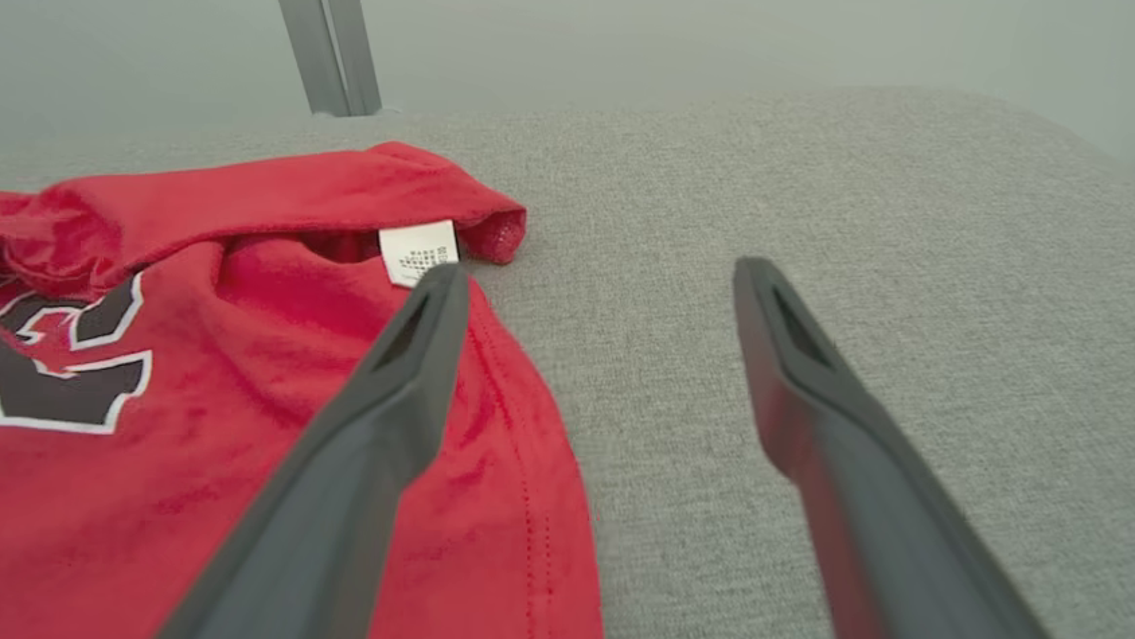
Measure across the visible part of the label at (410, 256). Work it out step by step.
Physical size ≈ 2.5 cm
Opposite edges: (385, 260), (457, 249)
Size in pixels = √((457 − 385)² + (260 − 249)²) = 73 px
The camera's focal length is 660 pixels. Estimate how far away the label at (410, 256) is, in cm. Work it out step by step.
Distance from the camera = focal length × physical size ÷ size in pixels = 660 × 2.5 ÷ 73 = 22.6 cm
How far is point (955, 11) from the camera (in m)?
0.692
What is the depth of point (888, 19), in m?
0.692
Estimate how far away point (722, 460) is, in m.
0.195
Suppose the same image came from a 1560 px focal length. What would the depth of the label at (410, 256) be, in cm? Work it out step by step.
Distance from the camera = focal length × physical size ÷ size in pixels = 1560 × 2.5 ÷ 73 = 53.4 cm
